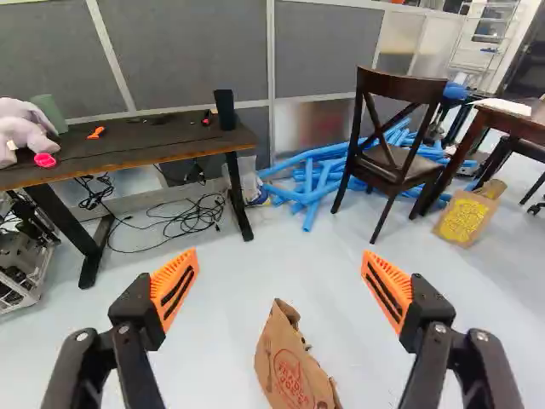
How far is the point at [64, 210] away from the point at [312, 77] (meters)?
1.7 m
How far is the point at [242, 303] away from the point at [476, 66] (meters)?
6.9 m
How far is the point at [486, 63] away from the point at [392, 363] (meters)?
6.7 m
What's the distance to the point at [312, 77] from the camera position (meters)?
1.4 m
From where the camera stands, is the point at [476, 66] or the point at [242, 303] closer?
the point at [242, 303]
